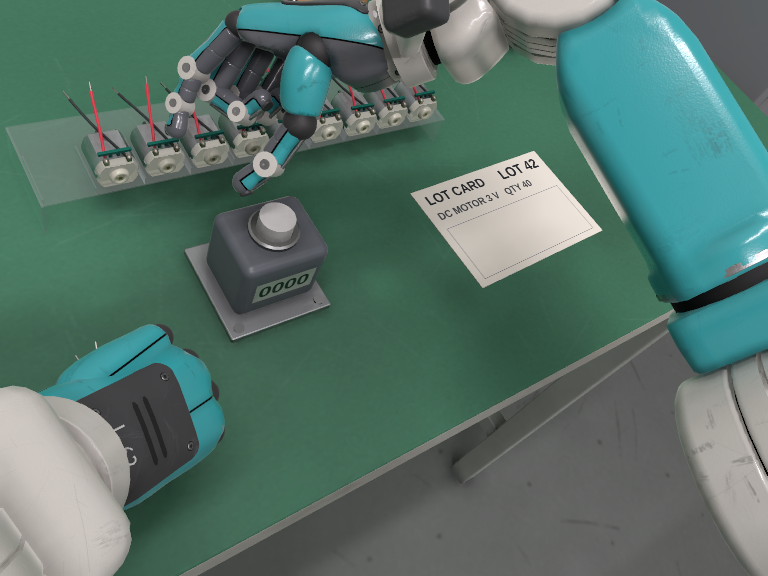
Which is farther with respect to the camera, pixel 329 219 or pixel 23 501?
pixel 329 219

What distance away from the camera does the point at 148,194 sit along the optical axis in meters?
0.380

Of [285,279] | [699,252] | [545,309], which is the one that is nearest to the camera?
[699,252]

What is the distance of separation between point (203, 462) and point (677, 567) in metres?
1.250

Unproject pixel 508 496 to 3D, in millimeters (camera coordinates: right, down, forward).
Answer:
(230, 385, 1251)

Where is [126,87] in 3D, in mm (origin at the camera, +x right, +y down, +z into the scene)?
(-158, -123, 417)

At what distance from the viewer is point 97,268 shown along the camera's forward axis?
0.345m

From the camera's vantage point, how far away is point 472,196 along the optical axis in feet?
1.524

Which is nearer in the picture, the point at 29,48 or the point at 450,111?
the point at 29,48

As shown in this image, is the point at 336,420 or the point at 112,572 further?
the point at 336,420

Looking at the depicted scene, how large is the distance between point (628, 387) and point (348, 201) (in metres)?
1.232

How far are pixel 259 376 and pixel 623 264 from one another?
276 millimetres

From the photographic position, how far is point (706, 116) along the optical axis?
23.5 cm

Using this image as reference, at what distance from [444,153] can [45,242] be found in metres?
0.264

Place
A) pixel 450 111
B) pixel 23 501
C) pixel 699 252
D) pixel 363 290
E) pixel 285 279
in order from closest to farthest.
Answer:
pixel 23 501
pixel 699 252
pixel 285 279
pixel 363 290
pixel 450 111

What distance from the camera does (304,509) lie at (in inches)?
12.47

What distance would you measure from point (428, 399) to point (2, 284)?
8.65 inches

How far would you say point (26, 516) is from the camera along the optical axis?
147 mm

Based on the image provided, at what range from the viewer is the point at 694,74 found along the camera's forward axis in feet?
0.773

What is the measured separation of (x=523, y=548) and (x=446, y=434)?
94.4cm

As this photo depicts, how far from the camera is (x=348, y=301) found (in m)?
0.384

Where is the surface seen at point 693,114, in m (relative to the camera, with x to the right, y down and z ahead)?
(0.108, -0.060, 0.236)

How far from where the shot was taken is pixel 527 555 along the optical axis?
1.201m
